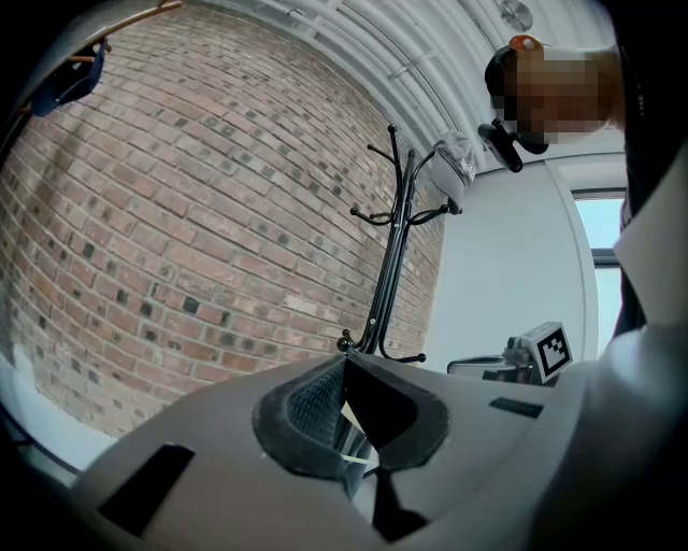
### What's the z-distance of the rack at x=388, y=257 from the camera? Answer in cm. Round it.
approximately 39 centimeters

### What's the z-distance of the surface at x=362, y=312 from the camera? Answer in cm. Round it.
approximately 73 centimeters

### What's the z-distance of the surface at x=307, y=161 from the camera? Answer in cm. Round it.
approximately 56 centimeters

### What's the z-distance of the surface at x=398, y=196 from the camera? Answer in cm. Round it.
approximately 41 centimeters

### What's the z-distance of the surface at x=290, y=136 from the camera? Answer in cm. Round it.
approximately 51 centimeters

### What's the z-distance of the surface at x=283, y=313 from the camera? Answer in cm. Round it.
approximately 51 centimeters

